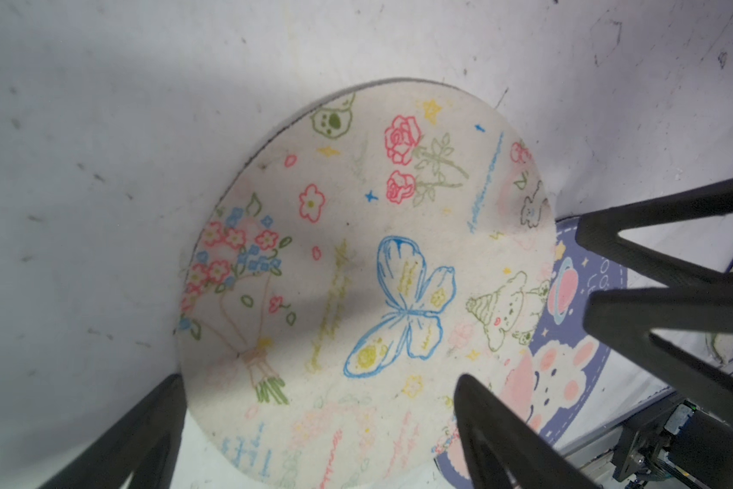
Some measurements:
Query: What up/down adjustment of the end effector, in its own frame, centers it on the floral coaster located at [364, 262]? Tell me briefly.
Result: Move 2.6cm up.
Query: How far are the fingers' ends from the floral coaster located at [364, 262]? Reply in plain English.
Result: Straight-line range from the fingertips to the floral coaster located at [364, 262]: 4.3cm.
